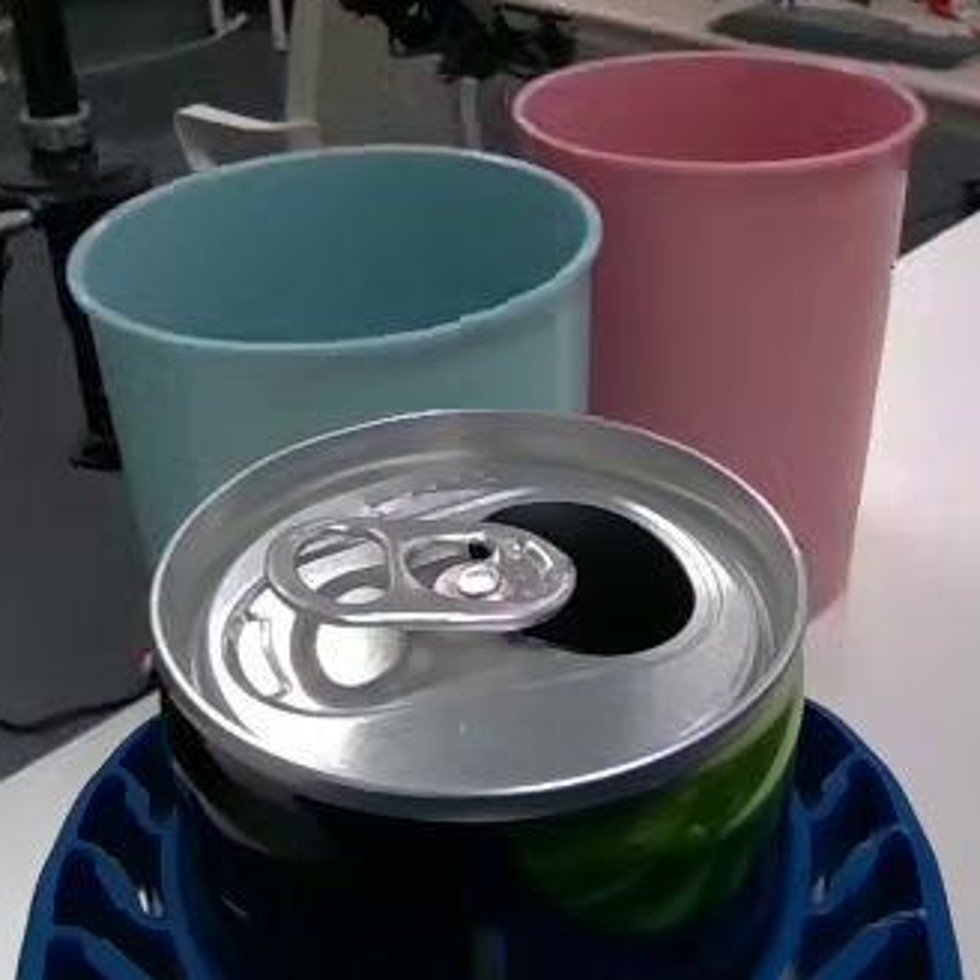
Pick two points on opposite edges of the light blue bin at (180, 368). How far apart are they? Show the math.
True size ≈ 15.4 cm
Edge pixels: (110, 388), (596, 221)
Size in pixels = √((596 − 110)² + (388 − 221)²) = 514 px
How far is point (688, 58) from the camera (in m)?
0.55
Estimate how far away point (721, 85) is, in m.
0.55
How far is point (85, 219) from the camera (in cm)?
73.9
